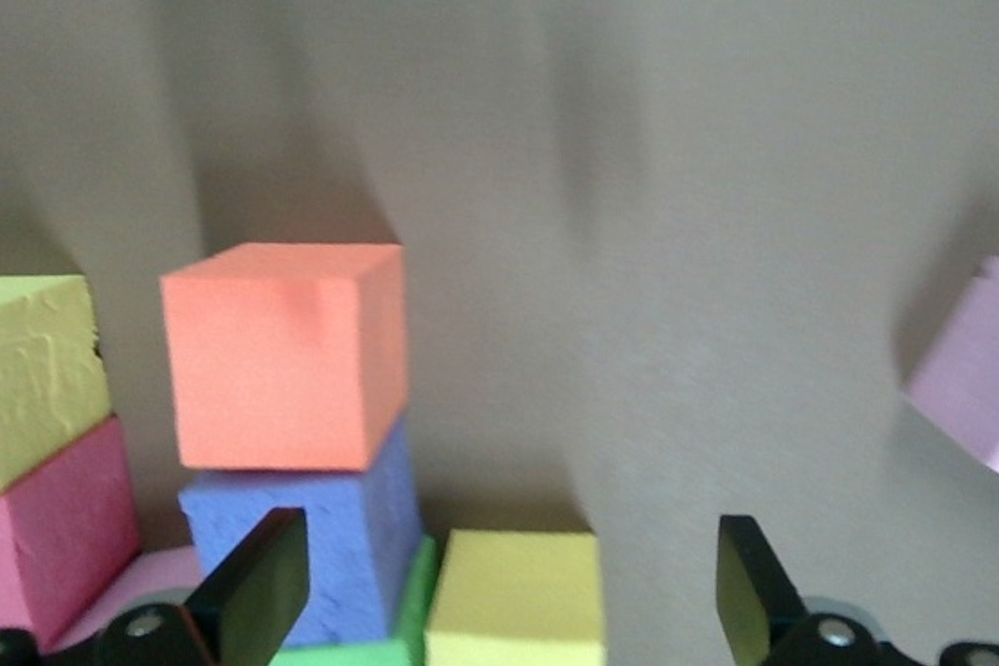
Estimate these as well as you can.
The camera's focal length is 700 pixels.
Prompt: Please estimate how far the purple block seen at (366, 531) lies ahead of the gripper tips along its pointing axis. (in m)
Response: 0.054 metres.

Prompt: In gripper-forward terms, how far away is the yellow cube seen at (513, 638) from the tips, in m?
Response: 0.058 metres.

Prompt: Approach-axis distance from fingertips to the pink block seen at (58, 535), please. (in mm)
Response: 78 millimetres.

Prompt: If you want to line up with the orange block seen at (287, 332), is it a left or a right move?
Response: Left.

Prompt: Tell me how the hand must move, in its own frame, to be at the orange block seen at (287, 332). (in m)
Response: Left 0.070 metres; up 0.045 metres; forward 0.046 metres.

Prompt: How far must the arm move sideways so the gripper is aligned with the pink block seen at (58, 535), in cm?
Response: Left 16.7 centimetres.

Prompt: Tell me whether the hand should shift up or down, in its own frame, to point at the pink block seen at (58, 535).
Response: Down.

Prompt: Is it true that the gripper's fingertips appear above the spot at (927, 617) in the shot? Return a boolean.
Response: True.

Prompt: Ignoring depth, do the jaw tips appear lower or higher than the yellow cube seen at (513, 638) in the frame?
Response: Higher.

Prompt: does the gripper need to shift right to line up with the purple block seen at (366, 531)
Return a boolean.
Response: False

